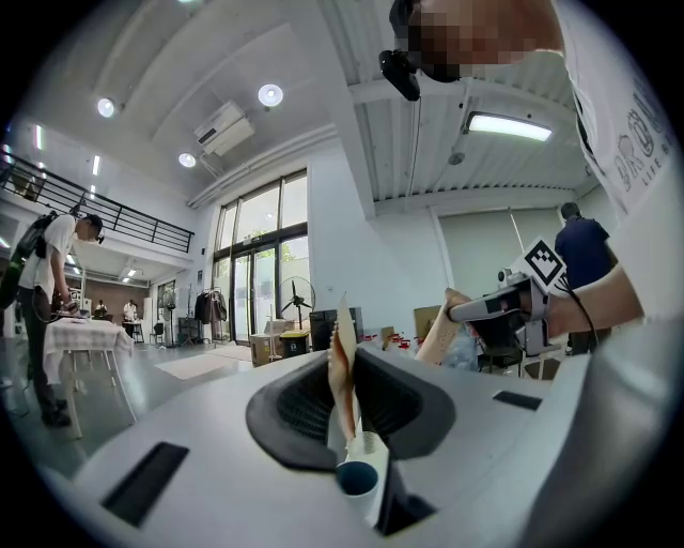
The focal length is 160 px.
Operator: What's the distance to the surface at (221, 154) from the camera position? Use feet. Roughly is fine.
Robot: roughly 10 ft
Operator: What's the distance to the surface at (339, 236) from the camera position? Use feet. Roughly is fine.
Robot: roughly 9 ft
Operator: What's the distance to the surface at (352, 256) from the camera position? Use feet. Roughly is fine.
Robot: roughly 9 ft
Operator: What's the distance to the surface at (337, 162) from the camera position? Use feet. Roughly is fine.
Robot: roughly 10 ft
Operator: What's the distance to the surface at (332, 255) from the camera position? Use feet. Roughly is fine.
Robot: roughly 9 ft
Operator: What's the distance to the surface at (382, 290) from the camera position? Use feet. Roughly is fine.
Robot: roughly 8 ft
